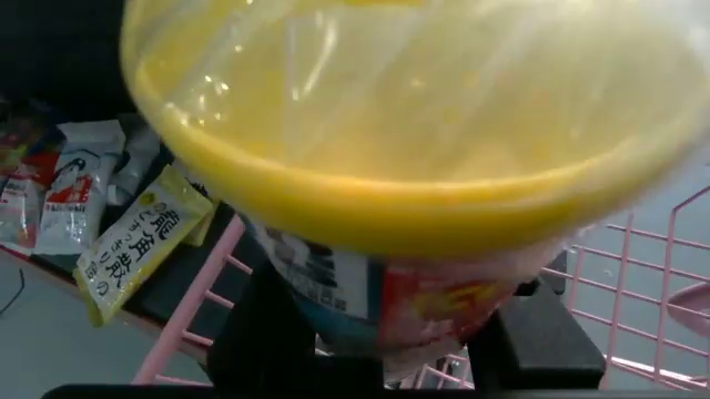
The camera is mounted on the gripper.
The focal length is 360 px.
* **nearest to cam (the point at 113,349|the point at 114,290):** the point at 114,290
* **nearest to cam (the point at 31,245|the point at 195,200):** the point at 195,200
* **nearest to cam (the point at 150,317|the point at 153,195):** the point at 150,317
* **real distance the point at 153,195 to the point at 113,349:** 82.3cm
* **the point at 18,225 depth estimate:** 58.2cm
